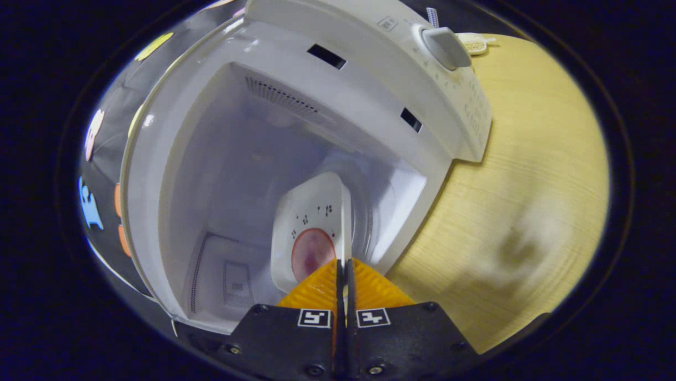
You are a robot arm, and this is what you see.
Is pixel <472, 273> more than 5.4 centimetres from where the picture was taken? Yes.
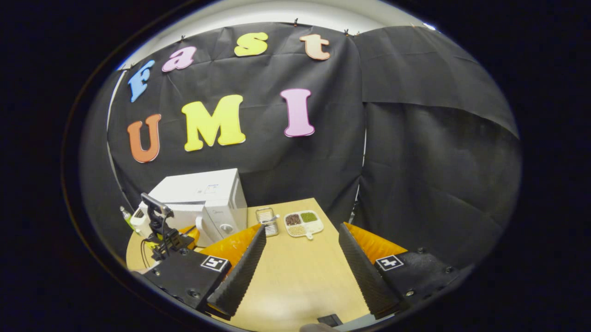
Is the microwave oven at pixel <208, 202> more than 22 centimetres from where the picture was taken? Yes.
